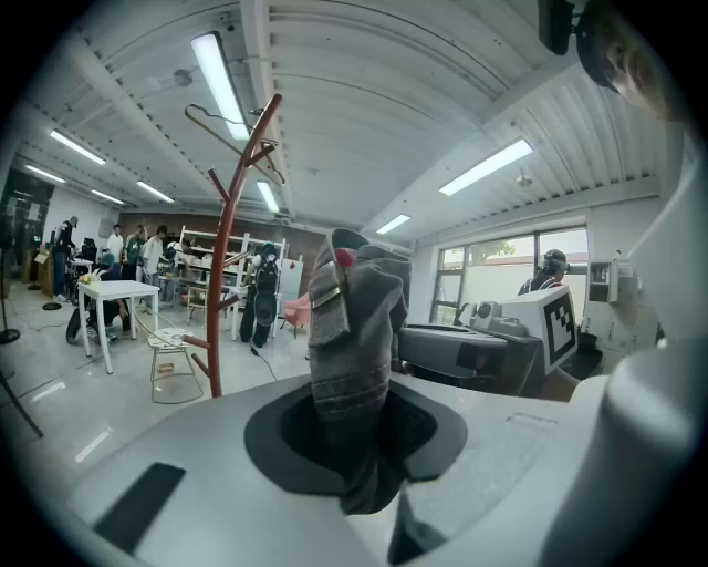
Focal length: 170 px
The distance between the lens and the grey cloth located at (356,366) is 0.073 m.
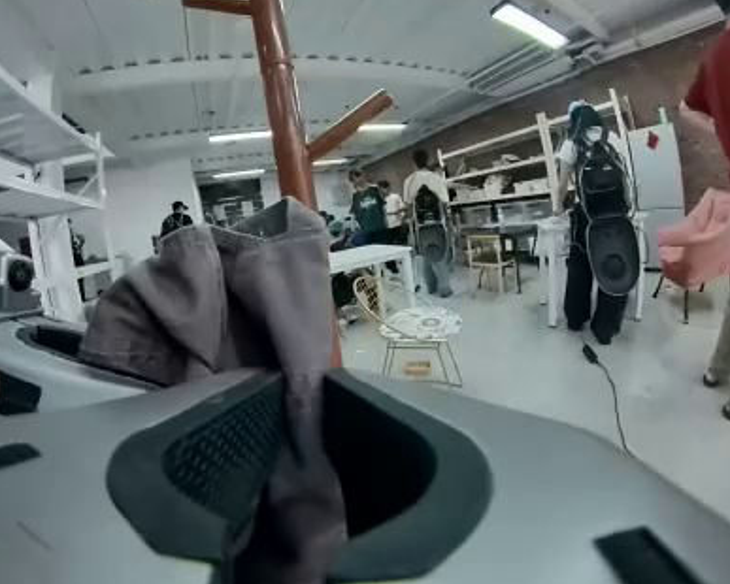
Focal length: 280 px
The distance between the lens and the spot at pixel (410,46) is 2.515 m.
